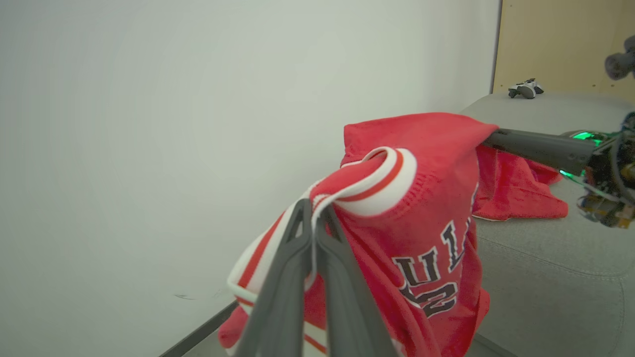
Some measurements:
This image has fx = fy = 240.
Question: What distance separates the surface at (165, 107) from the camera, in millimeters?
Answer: 545

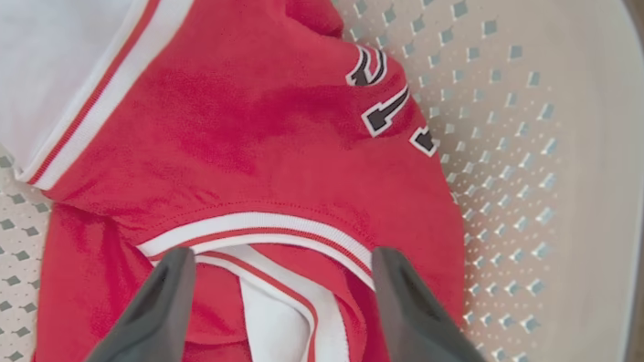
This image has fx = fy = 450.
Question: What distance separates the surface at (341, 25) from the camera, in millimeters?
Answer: 183

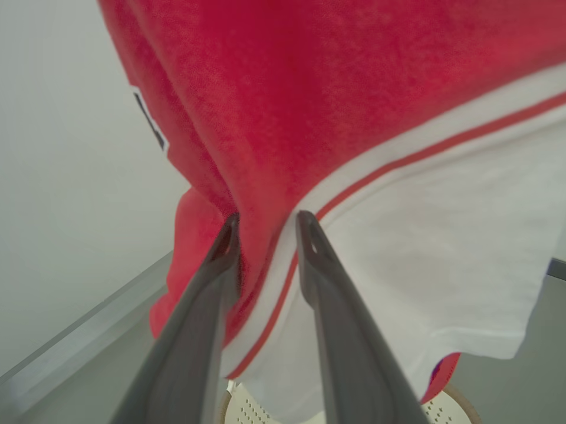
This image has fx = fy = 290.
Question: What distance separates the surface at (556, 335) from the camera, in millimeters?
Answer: 593

